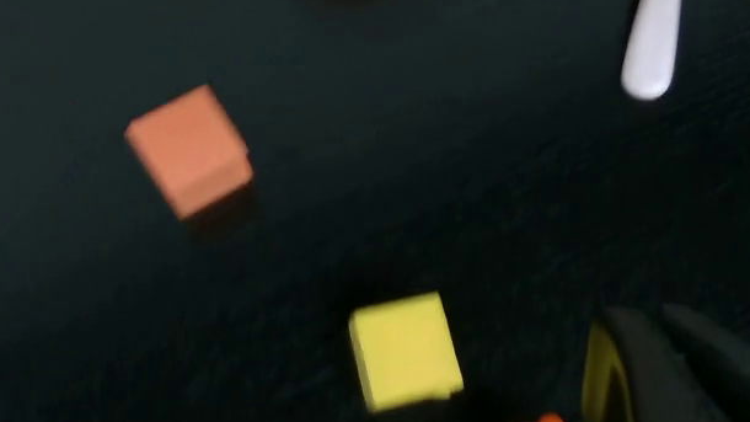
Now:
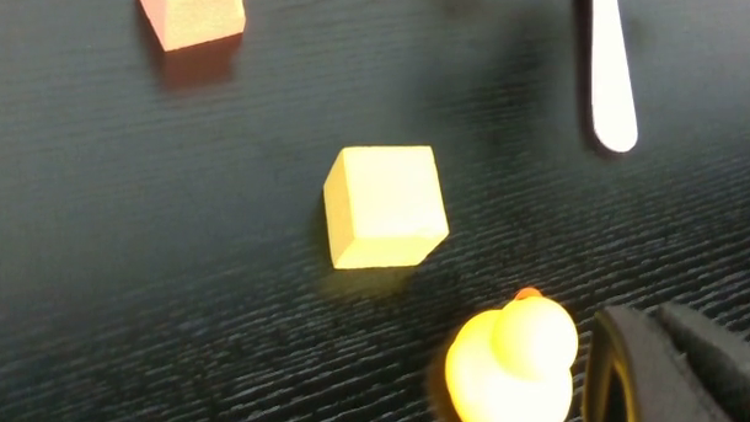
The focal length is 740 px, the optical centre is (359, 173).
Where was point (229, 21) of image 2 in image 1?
[237, 177]
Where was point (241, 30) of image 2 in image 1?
[251, 175]
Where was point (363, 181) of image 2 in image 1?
[375, 348]
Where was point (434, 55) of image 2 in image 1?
[441, 155]
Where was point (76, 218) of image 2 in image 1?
[134, 403]
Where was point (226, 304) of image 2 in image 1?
out of view
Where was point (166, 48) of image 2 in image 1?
[185, 212]
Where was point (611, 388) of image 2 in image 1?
on the gripper
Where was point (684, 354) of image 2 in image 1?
on the gripper
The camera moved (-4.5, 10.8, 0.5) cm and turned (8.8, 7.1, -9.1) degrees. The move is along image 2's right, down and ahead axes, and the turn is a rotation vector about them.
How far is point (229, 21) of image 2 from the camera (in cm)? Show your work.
In image 1: (237, 177)
Lens distortion: small
Corrected for the turn = (237, 177) rotated by (-8.8, -7.1, 9.1) degrees = (130, 265)
Disparity in y = 265 − 21 = 244 px
Pixels from centre = 265 − 173 = 92 px
Depth = (focal length × move down − pixels from centre × move ahead) / disparity = (740 × 10.8 − 92 × 0.5) / 244 = (7992 − 46) / 244 = 7946 / 244 = 32.6 cm
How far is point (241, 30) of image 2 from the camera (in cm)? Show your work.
In image 1: (251, 175)
Lens distortion: small
Corrected for the turn = (251, 175) rotated by (-8.8, -7.1, 9.1) degrees = (146, 265)
Disparity in y = 265 − 30 = 235 px
Pixels from centre = 265 − 173 = 92 px
Depth = (focal length × move down − pixels from centre × move ahead) / disparity = (740 × 10.8 − 92 × 0.5) / 235 = (7992 − 46) / 235 = 7946 / 235 = 33.8 cm
